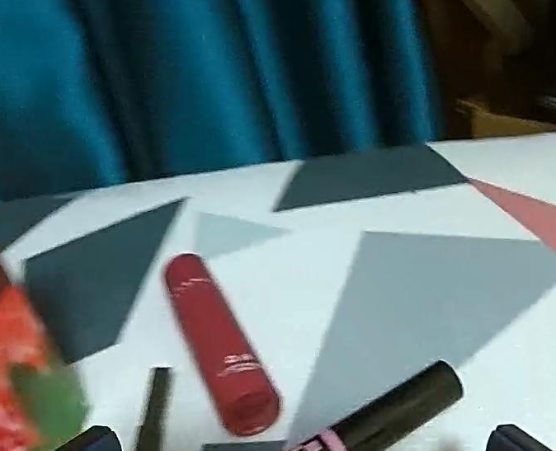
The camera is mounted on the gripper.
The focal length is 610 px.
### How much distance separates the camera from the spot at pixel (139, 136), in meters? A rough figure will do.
0.48

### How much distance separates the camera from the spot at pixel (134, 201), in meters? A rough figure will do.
0.43

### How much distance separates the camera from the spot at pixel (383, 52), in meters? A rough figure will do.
0.53

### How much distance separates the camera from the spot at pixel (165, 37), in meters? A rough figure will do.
0.42

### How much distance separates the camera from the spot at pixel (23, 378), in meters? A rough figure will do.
0.21

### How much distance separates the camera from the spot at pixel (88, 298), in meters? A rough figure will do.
0.33

